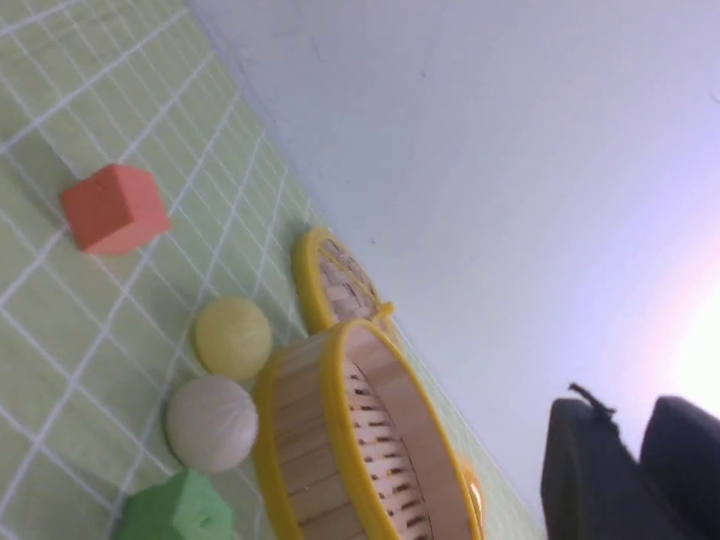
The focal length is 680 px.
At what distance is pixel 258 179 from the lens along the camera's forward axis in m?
0.66

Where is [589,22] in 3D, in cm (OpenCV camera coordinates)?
(23.8, -25.7, 71.0)

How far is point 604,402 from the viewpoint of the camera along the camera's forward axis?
38.73 inches

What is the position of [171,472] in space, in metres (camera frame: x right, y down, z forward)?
(-0.095, 0.102, 0.341)

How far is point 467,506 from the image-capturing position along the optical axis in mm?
555

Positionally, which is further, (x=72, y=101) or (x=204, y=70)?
(x=204, y=70)

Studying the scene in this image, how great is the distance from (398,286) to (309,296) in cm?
27.9

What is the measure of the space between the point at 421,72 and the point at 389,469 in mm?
424

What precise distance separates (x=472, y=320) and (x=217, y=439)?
598 mm

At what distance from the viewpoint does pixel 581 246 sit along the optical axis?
847mm

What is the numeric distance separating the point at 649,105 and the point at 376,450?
0.50 metres

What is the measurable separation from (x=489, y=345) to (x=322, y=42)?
0.46 m

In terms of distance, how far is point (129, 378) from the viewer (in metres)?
0.34

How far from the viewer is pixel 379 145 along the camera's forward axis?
0.78 meters

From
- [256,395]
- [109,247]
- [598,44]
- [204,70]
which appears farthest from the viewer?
[598,44]

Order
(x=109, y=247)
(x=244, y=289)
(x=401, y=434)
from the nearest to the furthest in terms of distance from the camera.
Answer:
(x=109, y=247)
(x=244, y=289)
(x=401, y=434)

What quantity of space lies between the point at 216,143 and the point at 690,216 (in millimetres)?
575

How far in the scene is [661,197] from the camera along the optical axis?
81.3 cm

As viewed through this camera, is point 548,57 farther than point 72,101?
Yes

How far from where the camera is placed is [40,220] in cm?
33.4

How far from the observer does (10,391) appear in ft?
0.89

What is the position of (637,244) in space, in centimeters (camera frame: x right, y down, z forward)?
(34.5, -3.1, 84.7)

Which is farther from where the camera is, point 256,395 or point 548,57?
point 548,57
